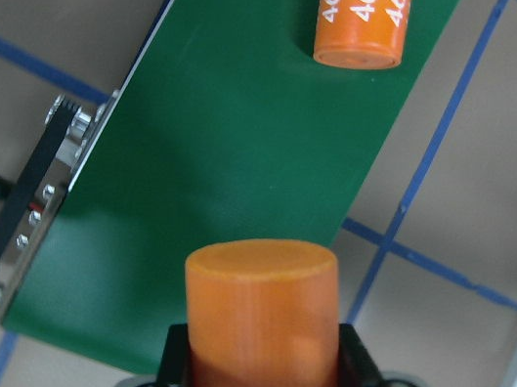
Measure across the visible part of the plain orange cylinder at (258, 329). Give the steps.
Real size ≈ 4.3 cm
Opposite edges: (189, 329), (337, 329)
Size in the image = 337 - 189 = 148 px
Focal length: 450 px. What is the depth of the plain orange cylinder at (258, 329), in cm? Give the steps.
Depth = focal length · real size / size in the image = 450 · 4.3 / 148 = 13.1 cm
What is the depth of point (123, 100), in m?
0.23
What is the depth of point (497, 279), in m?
0.42
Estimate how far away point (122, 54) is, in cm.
29.3
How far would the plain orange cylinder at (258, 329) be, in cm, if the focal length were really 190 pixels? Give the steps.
Depth = focal length · real size / size in the image = 190 · 4.3 / 148 = 5.5 cm
